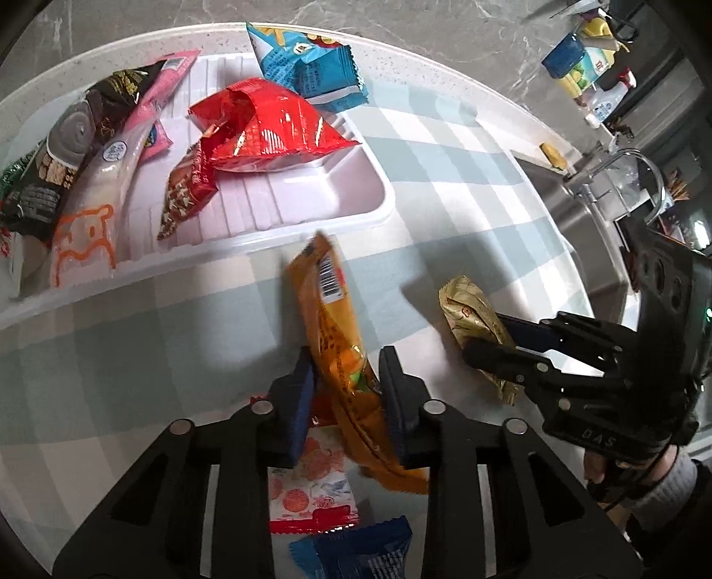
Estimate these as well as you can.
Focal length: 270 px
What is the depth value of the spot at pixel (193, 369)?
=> 11.9 cm
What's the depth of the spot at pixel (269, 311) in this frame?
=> 14.4 cm
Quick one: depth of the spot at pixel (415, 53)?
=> 26.8 cm
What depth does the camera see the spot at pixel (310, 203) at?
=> 18.5 cm
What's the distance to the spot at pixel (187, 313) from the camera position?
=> 12.7 cm
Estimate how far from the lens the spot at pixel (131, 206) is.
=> 13.3 cm
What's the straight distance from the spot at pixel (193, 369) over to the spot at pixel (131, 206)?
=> 11.6 cm
